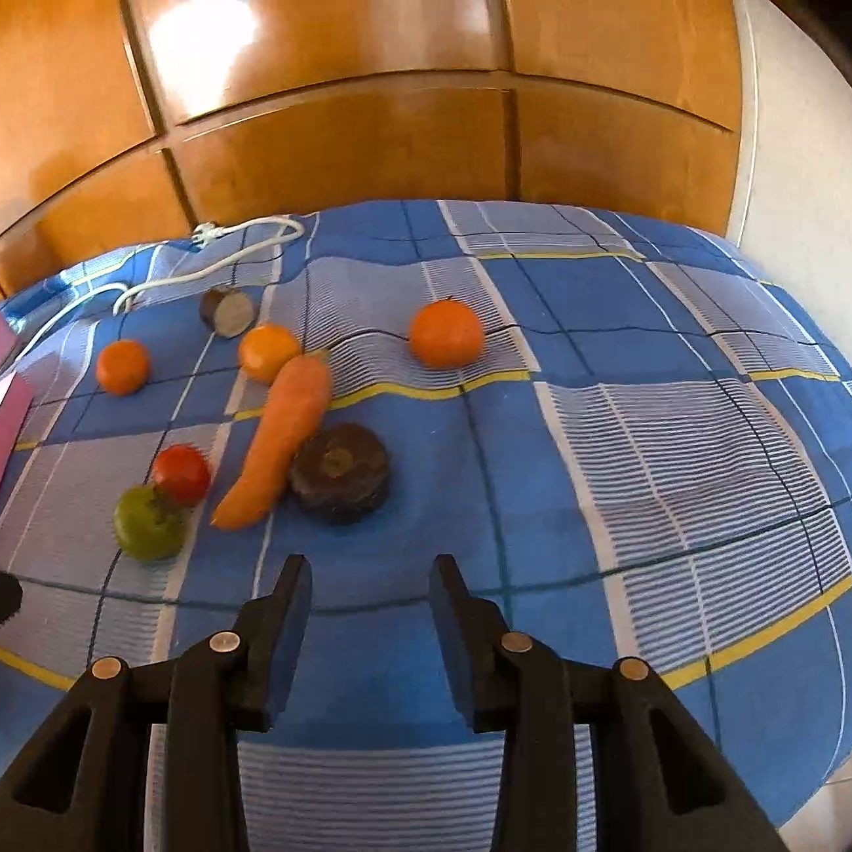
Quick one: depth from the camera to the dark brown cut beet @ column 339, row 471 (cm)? 15.5
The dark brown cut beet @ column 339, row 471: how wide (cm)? 4.0
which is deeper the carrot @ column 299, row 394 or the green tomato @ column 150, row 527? carrot
